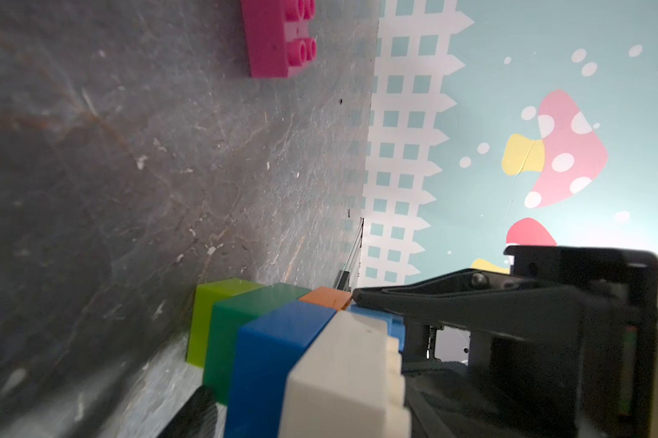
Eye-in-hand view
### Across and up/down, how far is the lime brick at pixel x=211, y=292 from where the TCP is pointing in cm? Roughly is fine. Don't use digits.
left: four centimetres / up: two centimetres

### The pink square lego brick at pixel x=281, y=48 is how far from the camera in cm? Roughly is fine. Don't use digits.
thirteen centimetres

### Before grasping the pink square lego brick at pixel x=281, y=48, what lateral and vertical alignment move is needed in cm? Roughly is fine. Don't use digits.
left: one centimetre / up: ten centimetres

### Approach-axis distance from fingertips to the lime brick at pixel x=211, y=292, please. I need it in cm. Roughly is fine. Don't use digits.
three centimetres

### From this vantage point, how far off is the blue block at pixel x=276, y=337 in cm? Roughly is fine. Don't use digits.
nine centimetres

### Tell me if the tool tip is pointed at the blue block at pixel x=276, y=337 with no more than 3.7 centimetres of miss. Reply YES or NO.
YES

